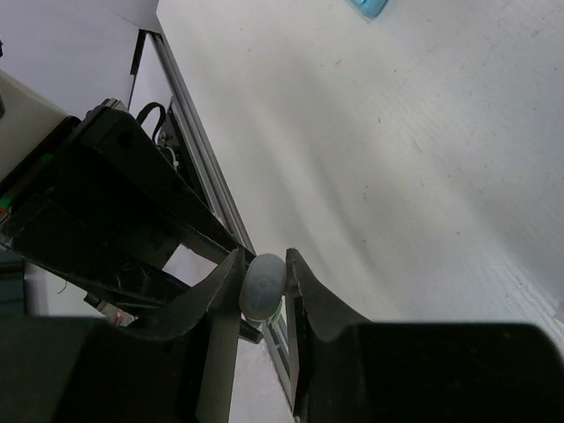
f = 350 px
1. Determine whether the spot at x=202, y=27 is positioned farther from the camera than the spot at x=165, y=180.
yes
2. The spot at x=268, y=351 and the spot at x=502, y=23: which is further from the camera?
spot at x=268, y=351
3. Please tell me the depth of the spot at x=483, y=188 as seen from the camera. Measure in meters.
0.198
4. does the camera sit more than 0.44 metres from the spot at x=74, y=72
yes
5. Between the spot at x=383, y=95 and the spot at x=74, y=72, how far is it, in meters?
0.672
6. What distance separates the spot at x=483, y=188 from the spot at x=502, y=23, in meters?
0.088
7. Tell me the distance from the viewpoint to the spot at x=383, y=95. Measure in meters.
0.250
8. How far is the spot at x=202, y=27 from the spot at x=165, y=180, in meters?
0.395
